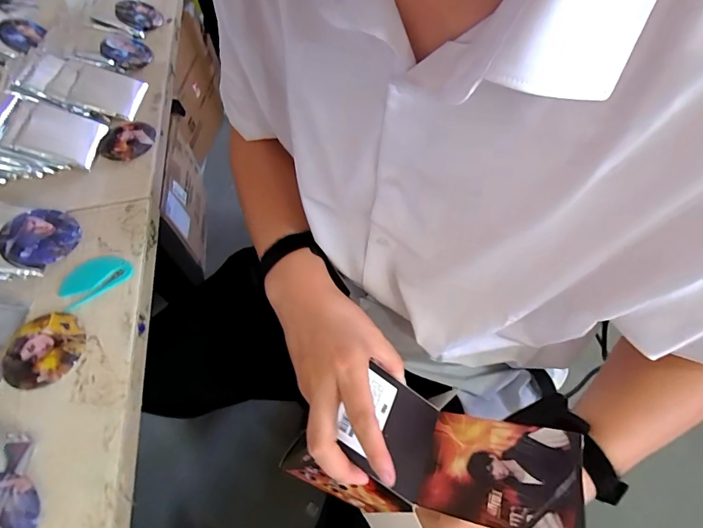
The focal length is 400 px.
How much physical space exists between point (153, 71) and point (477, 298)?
616 mm

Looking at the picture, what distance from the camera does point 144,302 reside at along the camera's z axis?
42.5 cm

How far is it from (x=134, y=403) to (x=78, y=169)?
0.33 m

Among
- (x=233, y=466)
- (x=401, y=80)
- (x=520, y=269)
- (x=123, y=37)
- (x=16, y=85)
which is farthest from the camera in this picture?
(x=233, y=466)

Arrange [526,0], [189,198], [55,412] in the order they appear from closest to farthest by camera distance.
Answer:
[526,0], [55,412], [189,198]

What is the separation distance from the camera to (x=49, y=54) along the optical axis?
586 mm

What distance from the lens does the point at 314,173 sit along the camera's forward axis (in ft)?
1.12

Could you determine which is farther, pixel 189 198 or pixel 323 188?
pixel 189 198

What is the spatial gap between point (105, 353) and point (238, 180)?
0.732 feet

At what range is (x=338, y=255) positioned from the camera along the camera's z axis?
1.326 feet

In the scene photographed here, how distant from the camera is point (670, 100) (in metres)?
0.17

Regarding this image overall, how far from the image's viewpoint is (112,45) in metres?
0.62

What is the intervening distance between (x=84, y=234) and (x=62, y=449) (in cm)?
22.8

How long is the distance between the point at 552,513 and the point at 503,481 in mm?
39

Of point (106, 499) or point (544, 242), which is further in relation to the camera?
point (106, 499)

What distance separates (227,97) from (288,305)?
24.9 centimetres

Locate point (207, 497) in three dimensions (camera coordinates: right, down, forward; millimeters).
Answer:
(-331, 534, 955)

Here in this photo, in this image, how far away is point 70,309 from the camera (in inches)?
16.08

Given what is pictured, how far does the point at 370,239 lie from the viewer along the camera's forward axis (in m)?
0.39

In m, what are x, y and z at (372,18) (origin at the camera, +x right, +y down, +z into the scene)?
(0.011, -0.130, 0.207)

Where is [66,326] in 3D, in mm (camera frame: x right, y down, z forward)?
(-274, 59, 395)

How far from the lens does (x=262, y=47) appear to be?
0.33 metres

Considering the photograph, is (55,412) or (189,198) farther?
(189,198)
